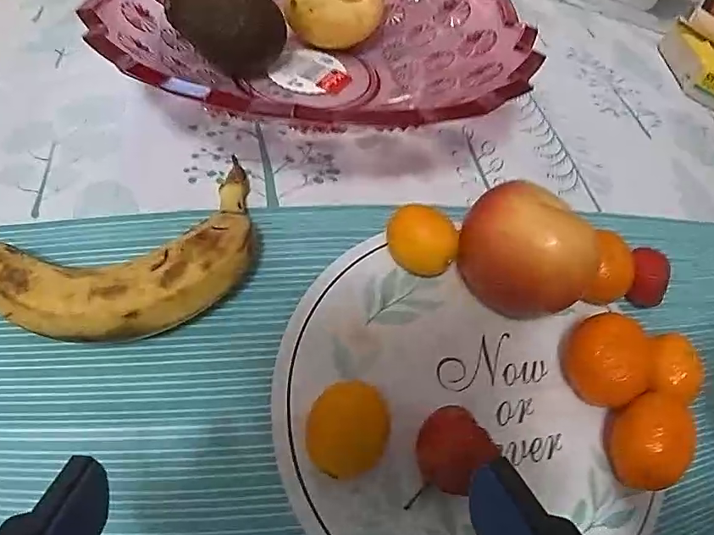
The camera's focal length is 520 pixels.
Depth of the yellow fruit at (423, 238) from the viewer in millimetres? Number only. 226
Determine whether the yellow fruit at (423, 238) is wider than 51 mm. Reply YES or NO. NO
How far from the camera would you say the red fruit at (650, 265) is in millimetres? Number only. 228
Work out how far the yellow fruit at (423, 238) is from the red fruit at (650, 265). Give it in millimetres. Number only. 134
